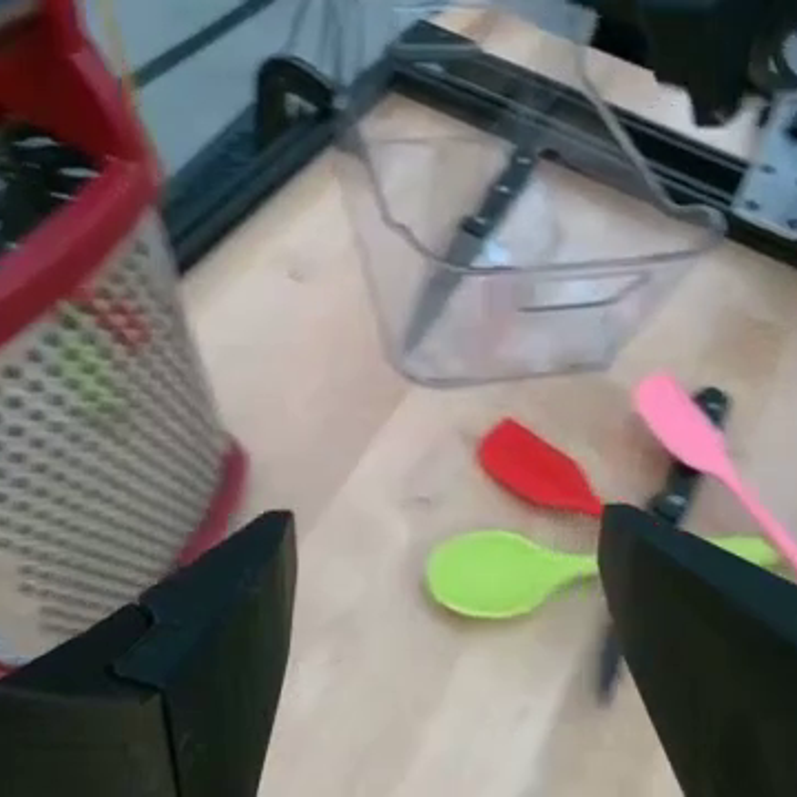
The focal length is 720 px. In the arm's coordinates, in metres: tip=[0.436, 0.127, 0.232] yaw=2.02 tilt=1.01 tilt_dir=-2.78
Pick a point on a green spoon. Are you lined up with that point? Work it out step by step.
Green spoon: pixel (494, 574)
Going straight down, the gripper lands: below the picture
Gap right in the picture ≈ 0.077 m
Gap up in the picture ≈ 0.095 m
Picture right, in the arm's axes = (cos(yaw), sin(yaw)) = (cos(2.02), sin(2.02)) = (-0.434, 0.901)
Picture up, in the arm's axes = (-sin(yaw), cos(yaw)) = (-0.901, -0.434)
Move = gap right × picture right + gap up × picture up = 0.077 × (-0.434, 0.901) + 0.095 × (-0.901, -0.434) = (-0.119, 0.028) m
Goal = tip + move = (0.436, 0.127) + (-0.119, 0.028) = (0.317, 0.155) m
Length of the move = √((-0.119)² + 0.028²) = 0.122 m
Lined up (within 0.02 m)? 0.122 ≥ 0.02, so no
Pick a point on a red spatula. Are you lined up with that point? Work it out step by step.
Red spatula: pixel (539, 474)
Going straight down, the gripper lands: below the picture
Gap right in the picture ≈ 0.108 m
Gap up in the picture ≈ 0.157 m
Picture right, in the arm's axes = (cos(yaw), sin(yaw)) = (cos(2.02), sin(2.02)) = (-0.434, 0.901)
Picture up, in the arm's axes = (-sin(yaw), cos(yaw)) = (-0.901, -0.434)
Move = gap right × picture right + gap up × picture up = 0.108 × (-0.434, 0.901) + 0.157 × (-0.901, -0.434) = (-0.188, 0.029) m
Goal = tip + move = (0.436, 0.127) + (-0.188, 0.029) = (0.248, 0.156) m
Length of the move = √((-0.188)² + 0.029²) = 0.190 m
Lined up (within 0.02 m)? 0.190 ≥ 0.02, so no
